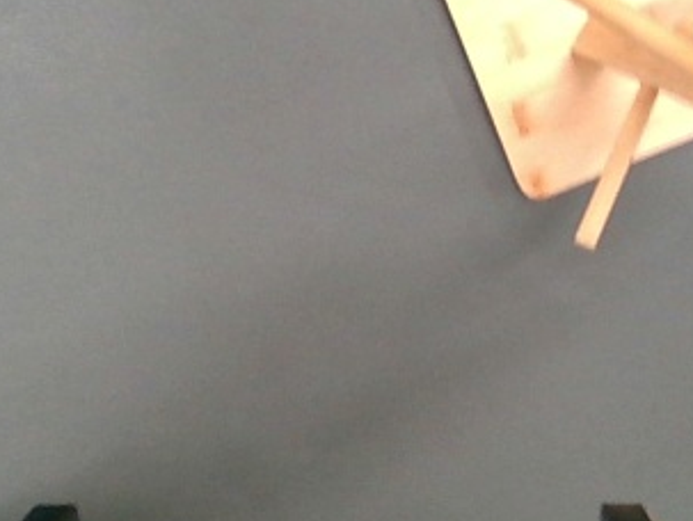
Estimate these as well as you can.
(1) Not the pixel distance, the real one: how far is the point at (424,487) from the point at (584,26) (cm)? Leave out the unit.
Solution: 33.4
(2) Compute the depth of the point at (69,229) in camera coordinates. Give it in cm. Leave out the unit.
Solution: 58.0
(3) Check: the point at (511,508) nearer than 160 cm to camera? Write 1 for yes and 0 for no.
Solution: 1
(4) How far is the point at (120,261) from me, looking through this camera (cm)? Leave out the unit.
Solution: 58.6
